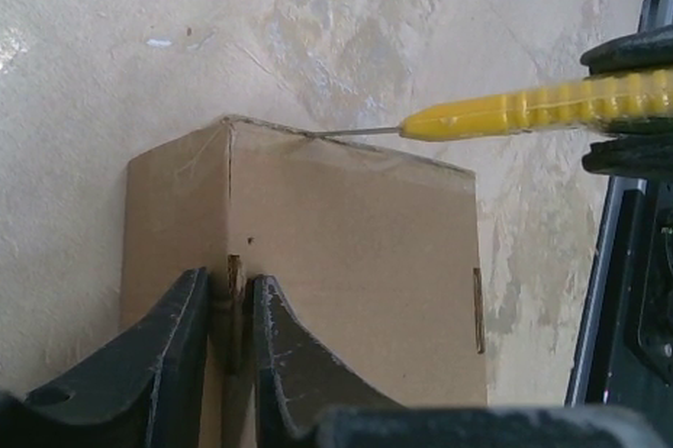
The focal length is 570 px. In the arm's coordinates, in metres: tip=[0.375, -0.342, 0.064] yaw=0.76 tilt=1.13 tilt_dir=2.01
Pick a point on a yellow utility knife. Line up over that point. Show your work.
Yellow utility knife: at (622, 103)
Where the gripper would land: (228, 284)
Error right in the picture ≈ 0.036 m
Error up in the picture ≈ 0.032 m
Picture right, in the arm's axes = (cos(yaw), sin(yaw)) = (cos(0.76), sin(0.76)) = (0.725, 0.689)
Picture up, in the arm's axes = (-sin(yaw), cos(yaw)) = (-0.689, 0.725)
Move = error right · picture right + error up · picture up = 0.036 · (0.725, 0.689) + 0.032 · (-0.689, 0.725) = (0.004, 0.048) m
Target = tip + move = (0.375, -0.342) + (0.004, 0.048) = (0.379, -0.294) m
Distance to move = √(0.004² + 0.048²) = 0.048 m
Lined up before the move (within 0.02 m)? 0.048 ≥ 0.02, so no
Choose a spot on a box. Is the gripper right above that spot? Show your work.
Box: at (361, 229)
Where the gripper would land: (228, 284)
Error right in the picture ≈ 0.042 m
Error up in the picture ≈ 0.017 m
Picture right, in the arm's axes = (cos(yaw), sin(yaw)) = (cos(0.76), sin(0.76)) = (0.725, 0.689)
Picture up, in the arm's axes = (-sin(yaw), cos(yaw)) = (-0.689, 0.725)
Move = error right · picture right + error up · picture up = 0.042 · (0.725, 0.689) + 0.017 · (-0.689, 0.725) = (0.019, 0.041) m
Target = tip + move = (0.375, -0.342) + (0.019, 0.041) = (0.394, -0.301) m
Distance to move = √(0.019² + 0.041²) = 0.045 m
Lined up (within 0.02 m)? 0.045 ≥ 0.02, so no
